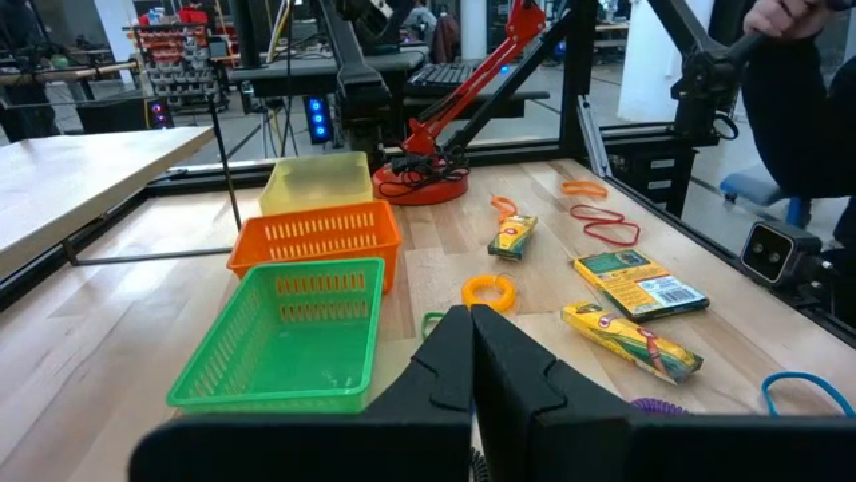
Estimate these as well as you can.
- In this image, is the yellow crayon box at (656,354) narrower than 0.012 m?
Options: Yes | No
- No
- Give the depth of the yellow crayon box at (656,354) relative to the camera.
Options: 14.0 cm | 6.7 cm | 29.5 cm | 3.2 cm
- 29.5 cm
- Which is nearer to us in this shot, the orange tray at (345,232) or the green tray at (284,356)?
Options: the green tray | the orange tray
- the green tray
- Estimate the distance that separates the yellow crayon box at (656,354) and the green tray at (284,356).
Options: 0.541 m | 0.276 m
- 0.276 m
